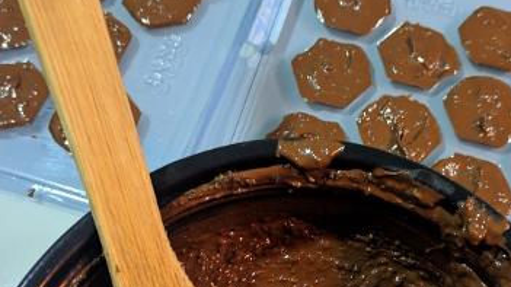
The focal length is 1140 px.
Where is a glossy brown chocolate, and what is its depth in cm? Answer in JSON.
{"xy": [60, 128], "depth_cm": 45.0}
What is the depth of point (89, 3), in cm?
33.6
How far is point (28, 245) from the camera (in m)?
0.44
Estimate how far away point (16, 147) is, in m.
0.45
